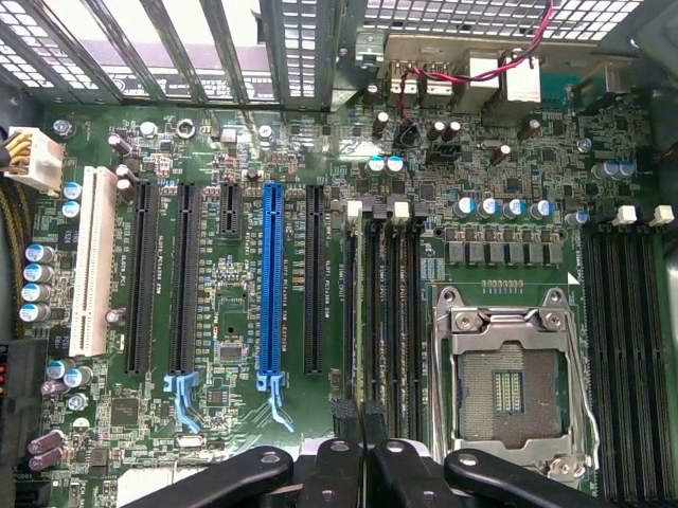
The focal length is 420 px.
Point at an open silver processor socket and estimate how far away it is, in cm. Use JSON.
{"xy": [509, 385], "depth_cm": 20.5}
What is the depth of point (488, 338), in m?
0.202
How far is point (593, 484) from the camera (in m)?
0.203
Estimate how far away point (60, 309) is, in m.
0.195
